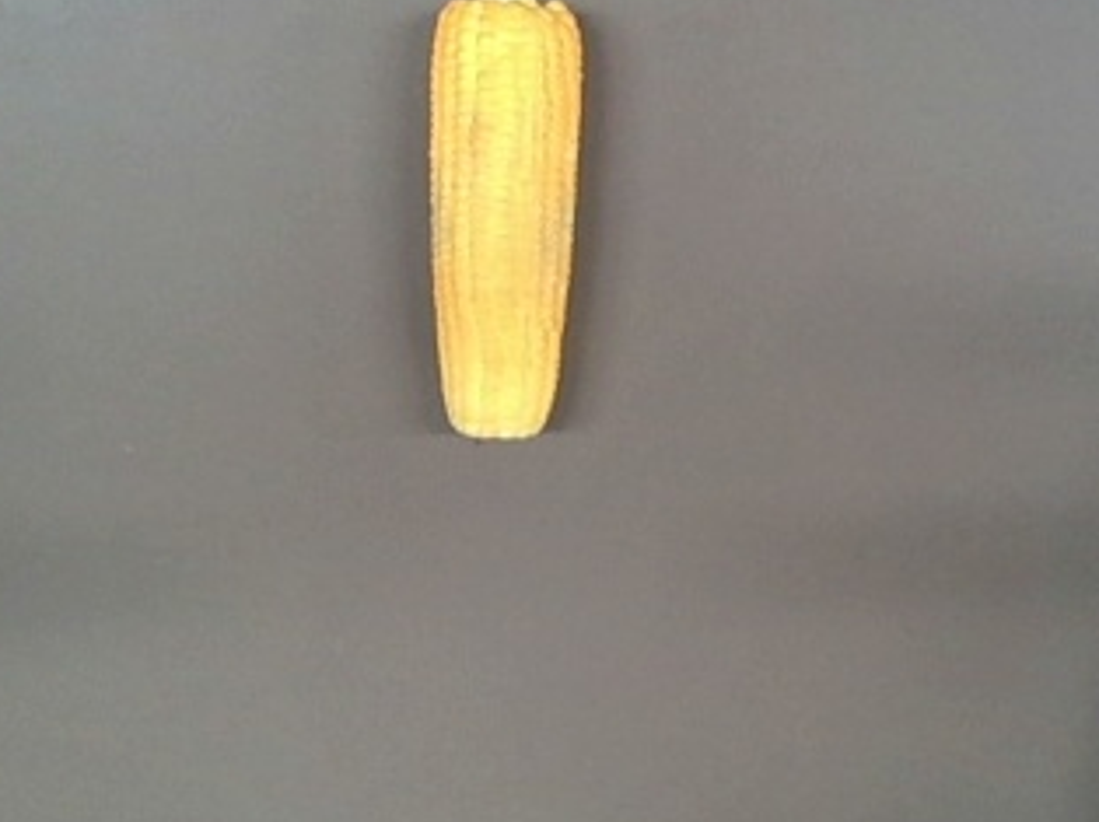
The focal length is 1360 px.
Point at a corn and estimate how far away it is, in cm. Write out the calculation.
Location: (505, 50)
Edges: (432, 216), (572, 216)
Apparent size = 572 - 432 = 140 px
Actual size ≈ 4.8 cm
Depth = focal length × actual size / apparent size = 1360 × 4.8 / 140 = 46.6 cm
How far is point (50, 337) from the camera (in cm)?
50.8
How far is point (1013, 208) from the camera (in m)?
0.506
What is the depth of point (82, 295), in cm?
50.4
